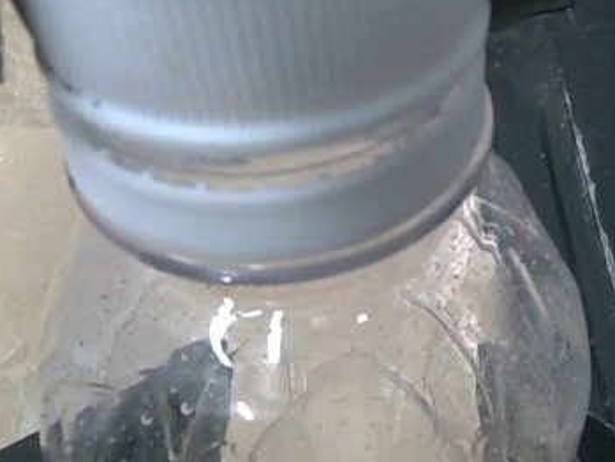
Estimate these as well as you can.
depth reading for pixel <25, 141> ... 42.6 cm.
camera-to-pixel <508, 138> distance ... 40.5 cm.
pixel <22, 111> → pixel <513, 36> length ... 30.3 cm.
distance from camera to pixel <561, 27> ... 41.9 cm.
